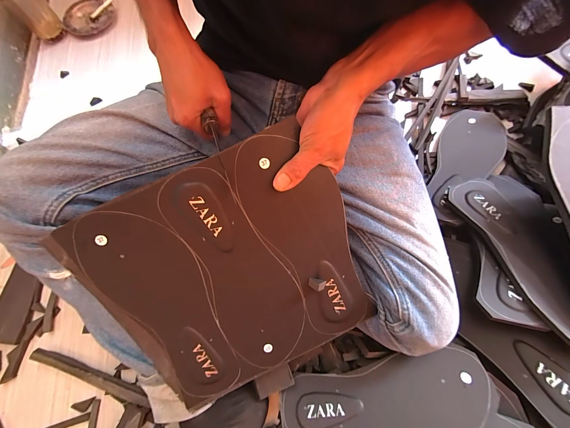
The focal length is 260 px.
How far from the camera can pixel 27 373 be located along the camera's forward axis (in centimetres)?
39.4

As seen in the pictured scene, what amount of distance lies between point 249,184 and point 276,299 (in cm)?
13.7

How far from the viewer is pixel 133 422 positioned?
1.136 ft

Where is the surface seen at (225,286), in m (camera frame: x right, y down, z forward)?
(-0.066, 0.082, 0.286)

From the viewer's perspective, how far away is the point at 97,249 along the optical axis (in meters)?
0.254

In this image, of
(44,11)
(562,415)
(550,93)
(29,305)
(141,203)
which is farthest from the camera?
(44,11)

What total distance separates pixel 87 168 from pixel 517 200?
1.999ft

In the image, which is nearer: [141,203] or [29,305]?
[141,203]

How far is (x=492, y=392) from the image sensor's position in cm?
29.8

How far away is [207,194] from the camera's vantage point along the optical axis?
0.839ft

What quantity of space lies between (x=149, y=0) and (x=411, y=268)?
39.4cm

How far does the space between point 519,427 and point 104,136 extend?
58.3 cm

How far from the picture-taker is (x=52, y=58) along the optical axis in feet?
1.893

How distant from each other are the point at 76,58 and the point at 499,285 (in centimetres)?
90.6

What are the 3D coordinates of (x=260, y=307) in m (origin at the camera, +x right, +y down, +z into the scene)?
(-0.028, 0.109, 0.299)

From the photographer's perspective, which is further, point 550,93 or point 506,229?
point 550,93

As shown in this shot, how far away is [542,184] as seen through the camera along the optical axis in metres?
0.440

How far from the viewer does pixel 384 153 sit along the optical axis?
34.8cm

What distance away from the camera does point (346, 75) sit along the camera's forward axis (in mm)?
250

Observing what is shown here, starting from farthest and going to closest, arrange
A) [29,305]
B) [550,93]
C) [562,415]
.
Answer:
[550,93]
[29,305]
[562,415]

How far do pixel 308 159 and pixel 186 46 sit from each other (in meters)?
0.174

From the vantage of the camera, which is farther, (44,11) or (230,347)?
(44,11)

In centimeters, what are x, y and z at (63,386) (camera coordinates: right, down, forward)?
(-33.5, 26.1, 38.8)
